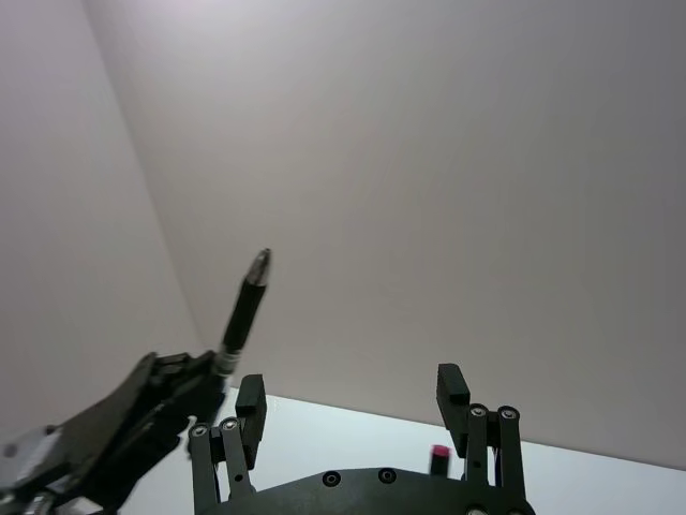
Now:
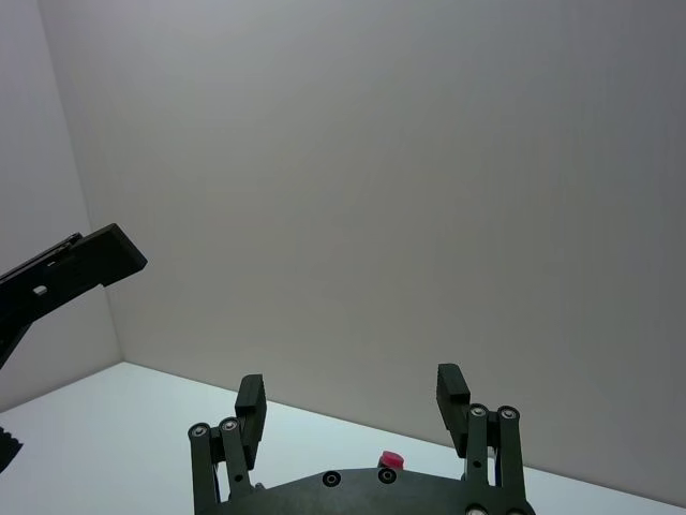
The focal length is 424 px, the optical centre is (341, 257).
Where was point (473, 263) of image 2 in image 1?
[492, 279]
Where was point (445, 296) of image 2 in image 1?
[473, 309]
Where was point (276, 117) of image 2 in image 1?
[311, 173]
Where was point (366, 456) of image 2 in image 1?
[424, 452]
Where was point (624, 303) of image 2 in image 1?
[625, 303]
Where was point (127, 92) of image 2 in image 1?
[187, 163]
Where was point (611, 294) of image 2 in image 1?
[613, 296]
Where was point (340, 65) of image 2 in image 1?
[358, 127]
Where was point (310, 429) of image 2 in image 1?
[375, 433]
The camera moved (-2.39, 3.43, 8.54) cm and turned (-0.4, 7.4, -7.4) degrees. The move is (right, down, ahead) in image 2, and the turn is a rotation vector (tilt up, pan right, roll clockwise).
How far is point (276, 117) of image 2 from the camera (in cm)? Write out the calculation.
In image 1: (311, 173)
Lens distortion: small
Corrected for the turn = (311, 173) rotated by (0.4, -7.4, 7.4) degrees = (267, 162)
Disparity in y = 162 − 117 = 45 px
Pixels from centre = 162 − 257 = -95 px
Depth = (focal length × move down − pixels from centre × move ahead) ÷ disparity = (424 × 3.43 − (-95) × 8.54) ÷ 45 = (1454.32 − (-811.3)) ÷ 45 = 2265.62 ÷ 45 = 50.3 cm
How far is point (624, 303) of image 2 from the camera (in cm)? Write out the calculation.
In image 1: (625, 303)
Lens distortion: small
Corrected for the turn = (625, 303) rotated by (0.4, -7.4, 7.4) degrees = (544, 327)
Disparity in x = 544 − 624 = -80 px
Pixels from centre = 544 − 341 = 203 px
Depth = (focal length × move right − pixels from centre × move ahead) ÷ disparity = (424 × (-2.39) − 203 × 8.54) ÷ (-80) = (-1013.36 − 1733.62) ÷ (-80) = -2746.98 ÷ (-80) = 34.3 cm
